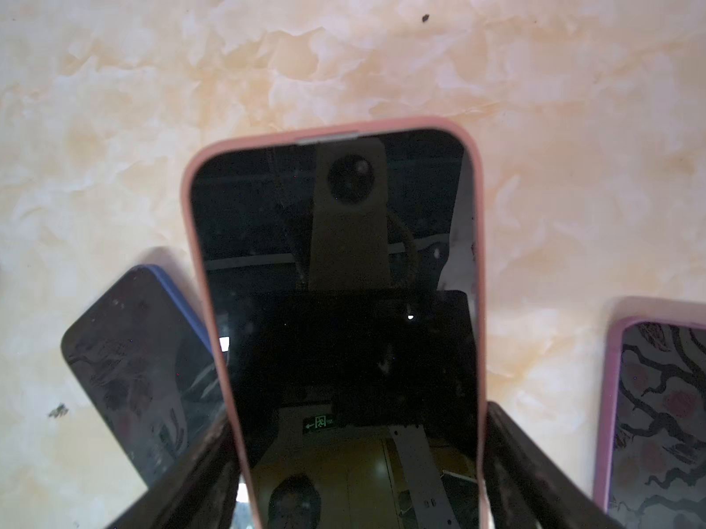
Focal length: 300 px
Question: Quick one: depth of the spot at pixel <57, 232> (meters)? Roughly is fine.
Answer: About 0.18 m from the camera.

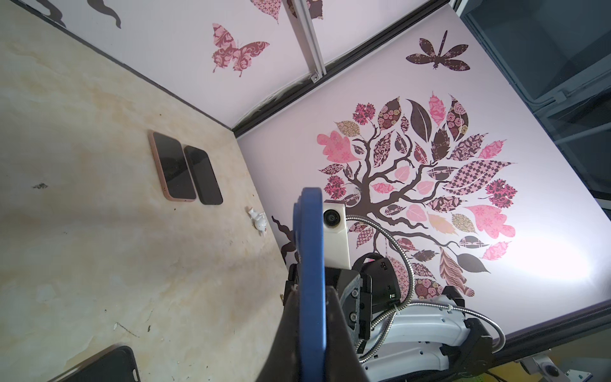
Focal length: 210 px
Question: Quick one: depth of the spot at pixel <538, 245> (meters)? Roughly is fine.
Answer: About 0.64 m from the camera.

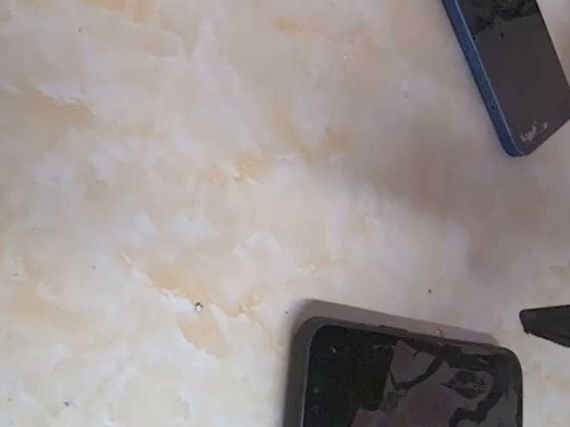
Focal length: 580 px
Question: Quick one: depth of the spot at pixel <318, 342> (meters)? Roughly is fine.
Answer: About 0.27 m from the camera.

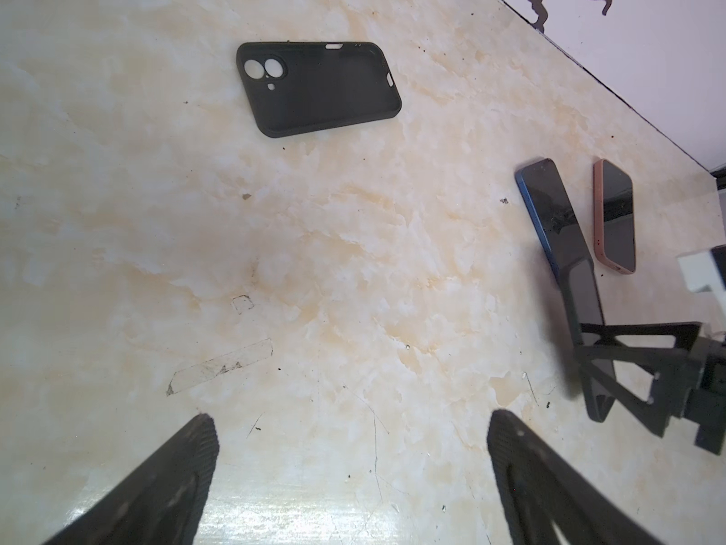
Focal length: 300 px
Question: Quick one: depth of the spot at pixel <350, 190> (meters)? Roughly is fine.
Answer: About 0.27 m from the camera.

